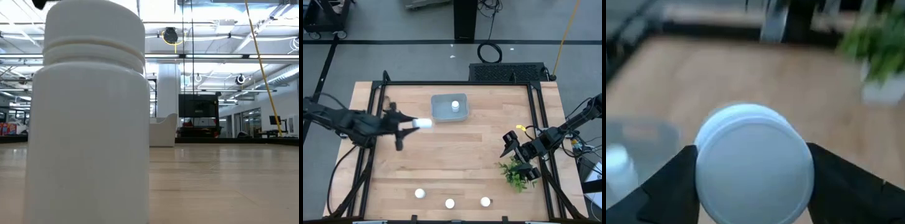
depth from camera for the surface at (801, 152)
The camera is 0.094 metres from the surface at (801, 152).
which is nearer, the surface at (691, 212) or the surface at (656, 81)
I'd say the surface at (691, 212).
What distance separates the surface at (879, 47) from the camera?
The depth is 0.502 metres.
